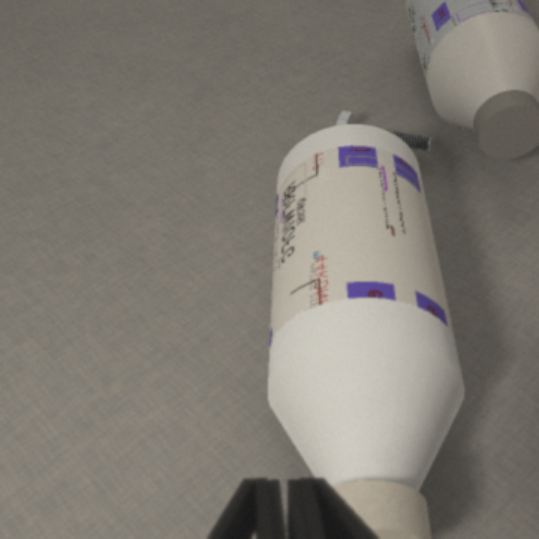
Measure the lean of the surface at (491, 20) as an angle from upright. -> 83°.
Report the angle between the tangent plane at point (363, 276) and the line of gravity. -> 89°.
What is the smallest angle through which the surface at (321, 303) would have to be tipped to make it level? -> 27°.
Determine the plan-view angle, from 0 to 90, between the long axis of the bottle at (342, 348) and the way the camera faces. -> 5°.
